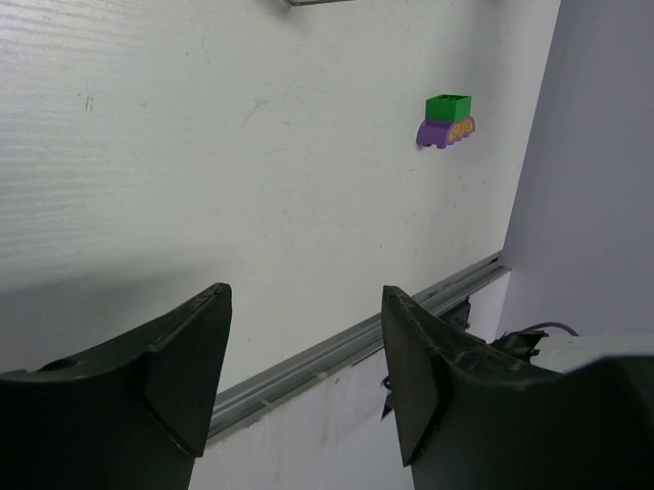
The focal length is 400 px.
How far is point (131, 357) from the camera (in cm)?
8.0
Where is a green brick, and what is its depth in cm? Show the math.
Location: (444, 107)
Endpoints: (426, 107), (470, 107)
Apparent size = 470 - 426 = 44 px
Real size ≈ 4.2 cm
Depth = focal length * real size / apparent size = 400 * 4.2 / 44 = 38.2 cm
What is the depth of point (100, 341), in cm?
22.2
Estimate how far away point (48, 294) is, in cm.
19.5
